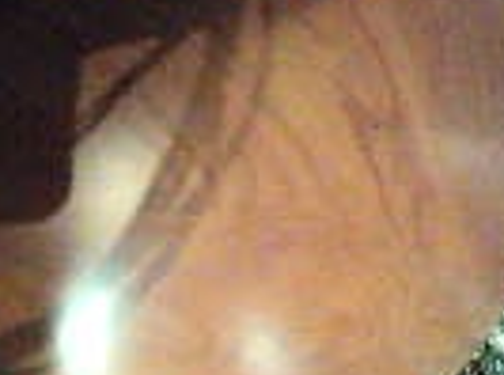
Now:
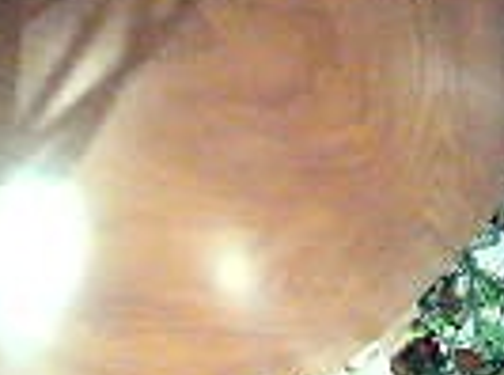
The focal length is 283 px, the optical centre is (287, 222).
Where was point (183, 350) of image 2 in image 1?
out of view
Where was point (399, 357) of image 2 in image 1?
out of view
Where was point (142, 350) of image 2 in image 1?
out of view
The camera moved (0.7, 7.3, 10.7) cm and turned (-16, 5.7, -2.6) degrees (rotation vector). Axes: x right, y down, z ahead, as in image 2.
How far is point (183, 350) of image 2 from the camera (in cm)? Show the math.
Match in image 1: out of view, so can't triangulate
Depth ≈ 15.2 cm
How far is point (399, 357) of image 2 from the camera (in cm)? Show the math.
Match in image 1: out of view, so can't triangulate
Depth ≈ 638.4 cm
